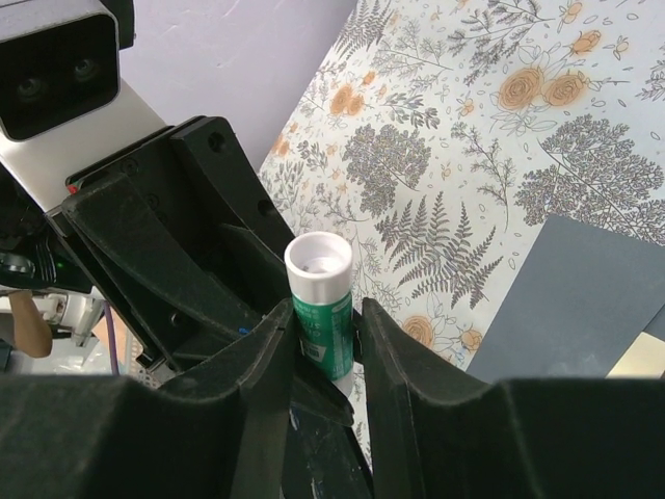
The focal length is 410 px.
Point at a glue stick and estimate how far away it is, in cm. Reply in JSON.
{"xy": [317, 257], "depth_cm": 12.2}
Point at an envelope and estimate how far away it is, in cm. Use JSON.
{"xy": [587, 290], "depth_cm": 27.1}
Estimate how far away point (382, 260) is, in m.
0.430
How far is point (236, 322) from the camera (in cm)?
14.6
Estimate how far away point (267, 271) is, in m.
0.171
